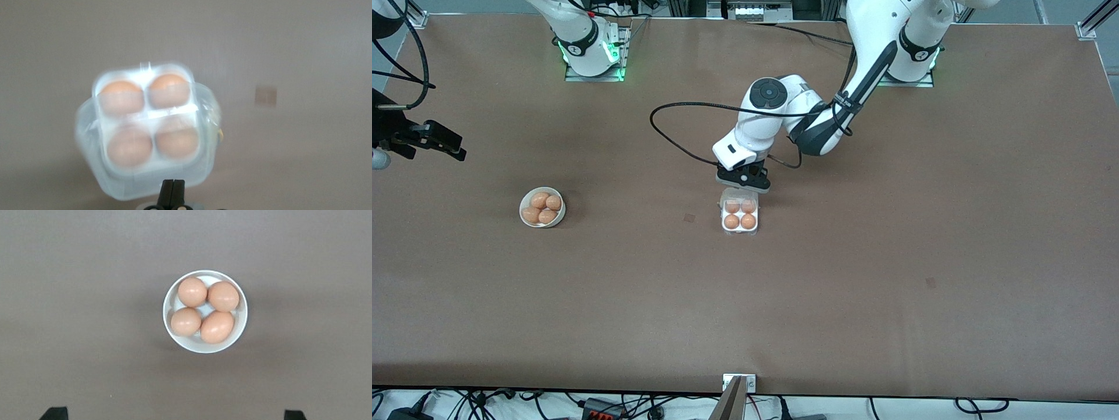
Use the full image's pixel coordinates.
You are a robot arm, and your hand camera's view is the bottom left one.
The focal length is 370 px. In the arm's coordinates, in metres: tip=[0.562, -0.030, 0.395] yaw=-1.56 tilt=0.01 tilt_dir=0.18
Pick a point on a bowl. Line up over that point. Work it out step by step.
Bowl: pixel (205, 312)
Spot straight below the gripper: (194, 300)
Error right in the image ≈ 0.016 m
Error up in the image ≈ -0.022 m
Image right, in the arm's axes = (cos(yaw), sin(yaw)) = (cos(-1.56), sin(-1.56)) = (0.011, -1.000)
Image up, in the arm's axes = (-sin(yaw), cos(yaw)) = (1.000, 0.011)
Move = error right × image right + error up × image up = 0.016 × (0.011, -1.000) + (-0.022) × (1.000, 0.011) = (-0.022, -0.016) m
Goal = tip + move = (0.562, -0.030) + (-0.022, -0.016) = (0.540, -0.046) m
Distance to move = √((-0.022)² + (-0.016)²) = 0.027 m
Lined up before moving (within 0.02 m)? 0.027 ≥ 0.02, so no
